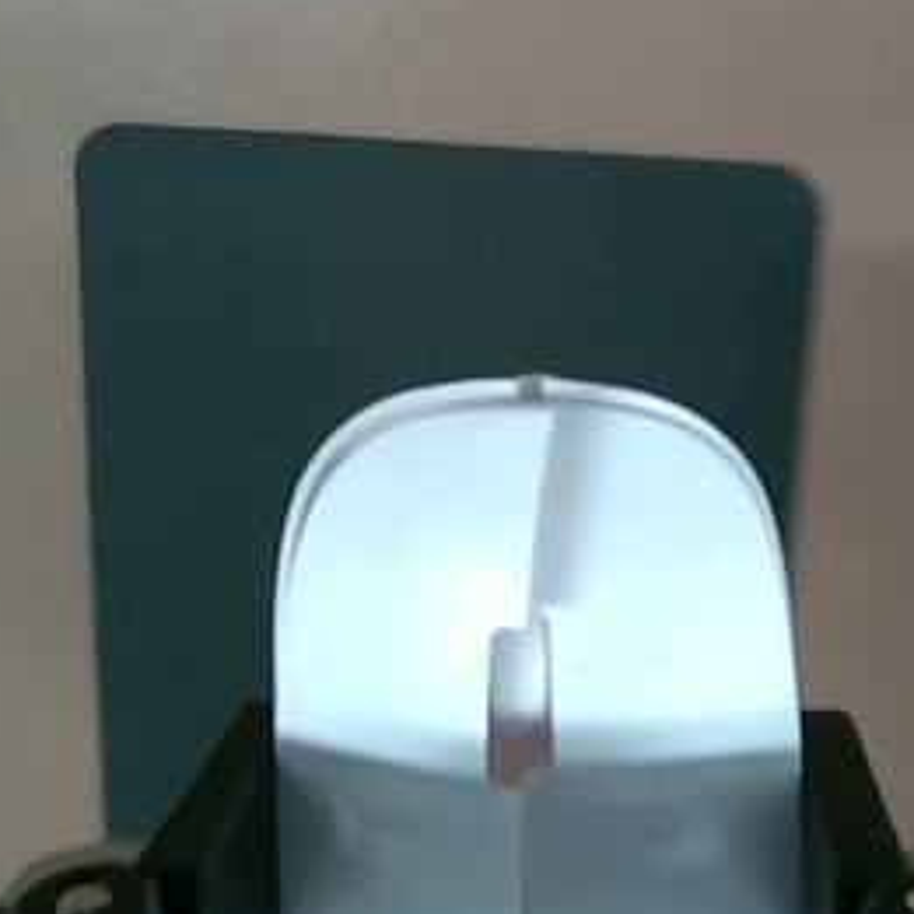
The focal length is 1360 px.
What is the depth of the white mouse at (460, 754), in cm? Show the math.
Physical size ≈ 5.2 cm
Opposite edges: (278, 754), (796, 754)
Apparent size = 796 - 278 = 518 px
Depth = focal length × physical size / apparent size = 1360 × 5.2 / 518 = 13.7 cm
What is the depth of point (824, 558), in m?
0.301
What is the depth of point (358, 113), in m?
0.290
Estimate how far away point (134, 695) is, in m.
0.326
